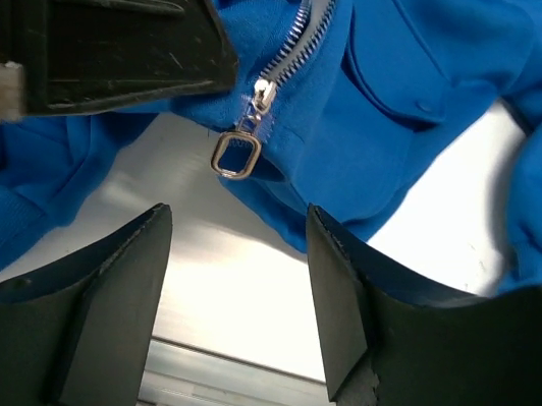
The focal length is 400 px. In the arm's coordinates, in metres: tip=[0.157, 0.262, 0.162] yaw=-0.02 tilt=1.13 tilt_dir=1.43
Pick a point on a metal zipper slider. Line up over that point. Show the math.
Metal zipper slider: pixel (245, 134)
Where the gripper would land: (194, 237)
Gap right in the image ≈ 0.000 m
Gap up in the image ≈ 0.029 m
Image right, in the arm's axes = (cos(yaw), sin(yaw)) = (cos(-0.02), sin(-0.02)) = (1.000, -0.020)
Image up, in the arm's axes = (-sin(yaw), cos(yaw)) = (0.020, 1.000)
Move = gap right · image right + gap up · image up = 0.000 · (1.000, -0.020) + 0.029 · (0.020, 1.000) = (0.001, 0.029) m
New position = tip + move = (0.157, 0.262) + (0.001, 0.029) = (0.158, 0.291) m
Length of the move = √(0.001² + 0.029²) = 0.029 m
Lined up already (within 0.02 m)? 0.029 ≥ 0.02, so no
